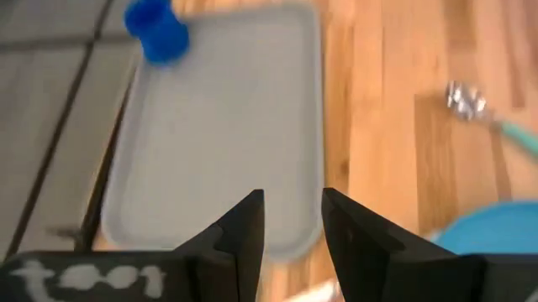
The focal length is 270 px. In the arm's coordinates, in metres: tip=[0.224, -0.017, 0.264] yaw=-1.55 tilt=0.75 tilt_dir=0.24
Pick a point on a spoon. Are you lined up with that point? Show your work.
Spoon: at (466, 101)
Going straight down, the gripper lands at: (321, 243)
Error right in the picture ≈ 0.216 m
Error up in the picture ≈ 0.188 m
Picture right, in the arm's axes = (cos(yaw), sin(yaw)) = (cos(-1.55), sin(-1.55)) = (0.021, -1.000)
Picture up, in the arm's axes = (-sin(yaw), cos(yaw)) = (1.000, 0.021)
Move = error right × picture right + error up × picture up = 0.216 × (0.021, -1.000) + 0.188 × (1.000, 0.021) = (0.193, -0.212) m
Goal = tip + move = (0.224, -0.017) + (0.193, -0.212) = (0.417, -0.229) m
Distance to move = √(0.193² + (-0.212)²) = 0.287 m
Lined up (within 0.02 m)? 0.287 ≥ 0.02, so no
